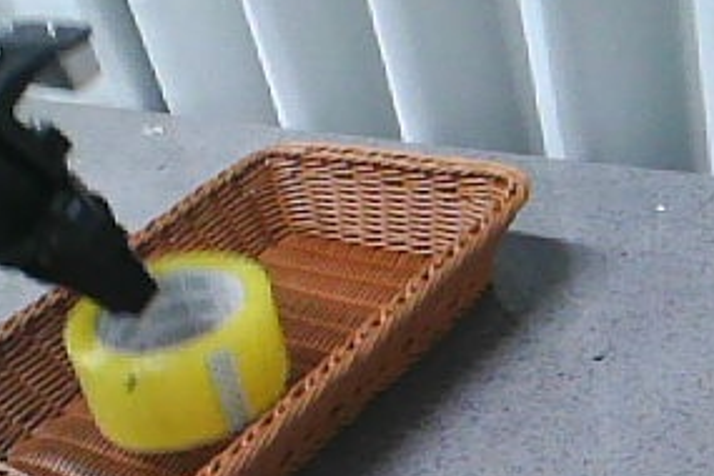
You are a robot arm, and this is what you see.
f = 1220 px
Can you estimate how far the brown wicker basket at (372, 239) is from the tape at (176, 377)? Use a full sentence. Measured point to point, the tape at (176, 377) and the brown wicker basket at (372, 239) are 9.1 inches apart.
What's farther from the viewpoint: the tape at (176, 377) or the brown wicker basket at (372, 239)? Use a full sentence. Out of the tape at (176, 377) and the brown wicker basket at (372, 239), the one further from the camera is the brown wicker basket.
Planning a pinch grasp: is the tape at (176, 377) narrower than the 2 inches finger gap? No
